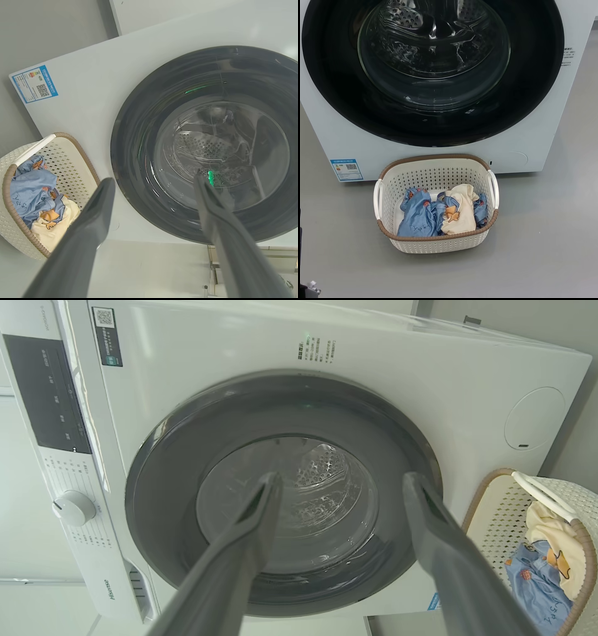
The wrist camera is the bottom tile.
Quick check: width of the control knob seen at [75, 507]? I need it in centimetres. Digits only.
5.3
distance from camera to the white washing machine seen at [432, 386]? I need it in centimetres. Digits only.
42.4
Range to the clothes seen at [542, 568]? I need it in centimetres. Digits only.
45.4
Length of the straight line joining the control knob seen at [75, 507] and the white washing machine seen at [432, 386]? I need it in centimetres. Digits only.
53.7
